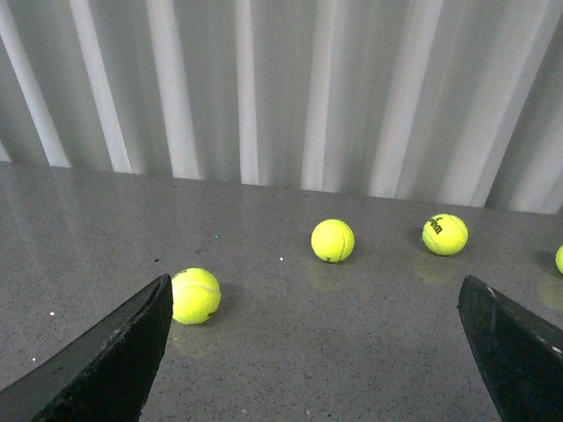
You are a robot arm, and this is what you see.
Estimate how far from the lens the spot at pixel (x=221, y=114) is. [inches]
27.9in

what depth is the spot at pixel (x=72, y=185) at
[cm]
73.2cm

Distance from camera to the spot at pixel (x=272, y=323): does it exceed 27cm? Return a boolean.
true

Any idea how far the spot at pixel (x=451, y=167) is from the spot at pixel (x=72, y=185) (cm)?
78.6cm

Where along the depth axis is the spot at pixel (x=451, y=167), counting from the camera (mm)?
710mm

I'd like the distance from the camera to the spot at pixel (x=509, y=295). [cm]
50.8cm

